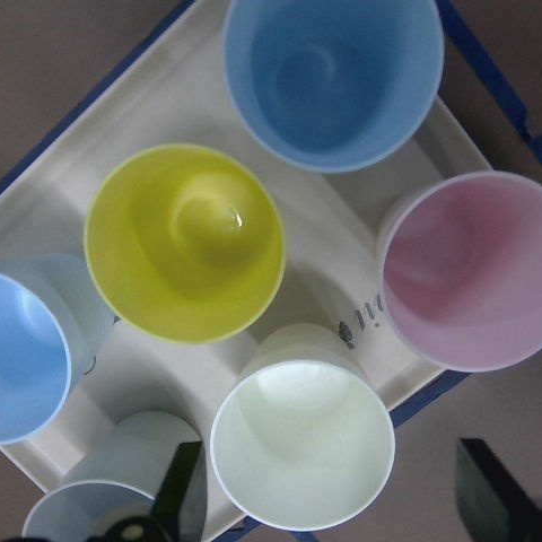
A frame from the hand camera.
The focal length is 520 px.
<question>fingers to the IKEA cup at (302,435) how far
(Unit: inches) Round it. Number only.</question>
<answer>5</answer>
